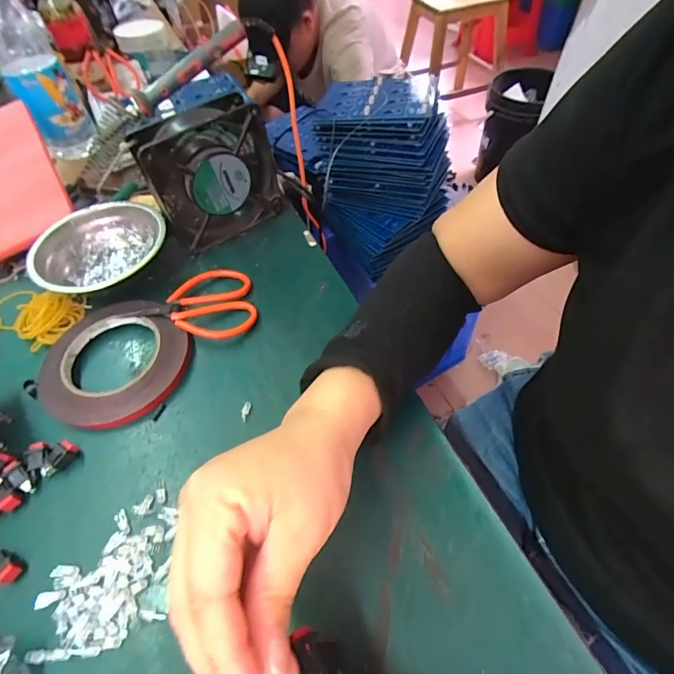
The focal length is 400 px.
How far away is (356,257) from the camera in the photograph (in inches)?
33.01

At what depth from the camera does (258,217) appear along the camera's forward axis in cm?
45.4

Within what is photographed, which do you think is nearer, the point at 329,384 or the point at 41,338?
the point at 329,384

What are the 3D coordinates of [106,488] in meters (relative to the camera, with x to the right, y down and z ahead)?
(-0.163, 0.107, 0.283)

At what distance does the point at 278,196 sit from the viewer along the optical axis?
443 millimetres

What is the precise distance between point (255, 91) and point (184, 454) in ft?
4.756

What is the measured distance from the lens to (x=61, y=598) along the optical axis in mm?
243

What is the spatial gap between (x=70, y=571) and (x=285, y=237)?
13.32 inches

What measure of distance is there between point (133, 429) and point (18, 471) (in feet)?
0.251

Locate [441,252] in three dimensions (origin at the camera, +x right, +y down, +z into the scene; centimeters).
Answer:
(8.8, -7.1, 33.9)

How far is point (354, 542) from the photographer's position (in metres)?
0.252

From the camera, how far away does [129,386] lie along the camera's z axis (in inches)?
12.55

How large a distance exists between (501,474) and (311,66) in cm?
147.3

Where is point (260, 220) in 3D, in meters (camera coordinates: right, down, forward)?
(-0.088, -0.133, 0.457)

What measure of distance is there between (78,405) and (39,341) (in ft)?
0.324

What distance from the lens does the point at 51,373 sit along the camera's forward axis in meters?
0.337

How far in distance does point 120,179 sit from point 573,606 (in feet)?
2.154

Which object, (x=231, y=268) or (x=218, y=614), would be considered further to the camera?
(x=231, y=268)

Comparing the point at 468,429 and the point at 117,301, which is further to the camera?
the point at 468,429

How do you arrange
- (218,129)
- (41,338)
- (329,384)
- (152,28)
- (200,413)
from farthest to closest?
(152,28), (218,129), (41,338), (200,413), (329,384)

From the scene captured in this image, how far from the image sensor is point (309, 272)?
0.404m

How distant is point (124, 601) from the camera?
0.240 meters

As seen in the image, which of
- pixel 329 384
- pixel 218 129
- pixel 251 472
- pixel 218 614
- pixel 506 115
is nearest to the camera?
pixel 218 614
